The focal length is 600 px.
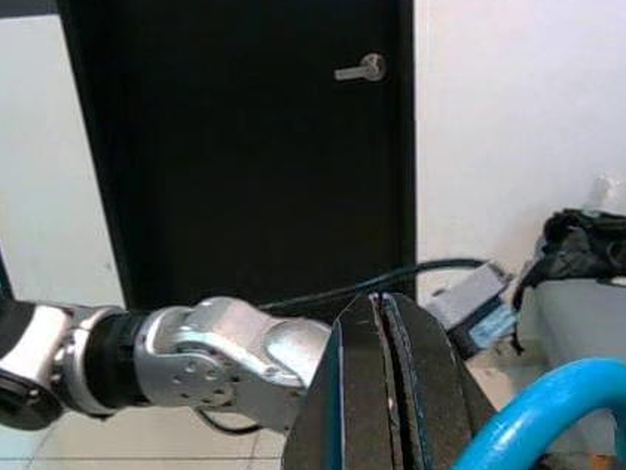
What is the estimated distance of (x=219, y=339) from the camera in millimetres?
337

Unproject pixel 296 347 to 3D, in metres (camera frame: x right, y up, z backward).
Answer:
(-0.009, -0.061, -0.331)

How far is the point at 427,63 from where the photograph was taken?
53.39 inches

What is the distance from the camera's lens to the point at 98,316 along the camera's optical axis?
0.383m

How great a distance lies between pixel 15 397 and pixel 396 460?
0.348m

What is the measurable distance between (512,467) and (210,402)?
1.011 feet

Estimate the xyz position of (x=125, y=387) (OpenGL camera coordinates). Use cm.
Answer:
(-11.2, -9.1, -36.4)

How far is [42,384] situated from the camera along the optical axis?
0.359 meters

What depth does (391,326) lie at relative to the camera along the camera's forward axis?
3.61 inches

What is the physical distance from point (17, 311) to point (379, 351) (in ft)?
1.165

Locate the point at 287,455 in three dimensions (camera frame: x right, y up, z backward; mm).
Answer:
(-3, -28, -76)

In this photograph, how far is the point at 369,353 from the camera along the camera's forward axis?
8.6 cm

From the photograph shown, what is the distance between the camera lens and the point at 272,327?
347 millimetres

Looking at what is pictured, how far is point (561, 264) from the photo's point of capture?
131.1cm

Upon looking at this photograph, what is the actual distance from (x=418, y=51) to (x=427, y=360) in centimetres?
136.0

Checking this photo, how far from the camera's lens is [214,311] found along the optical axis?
0.352 metres

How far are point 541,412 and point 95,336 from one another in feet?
1.138

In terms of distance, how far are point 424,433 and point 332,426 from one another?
0.011 m
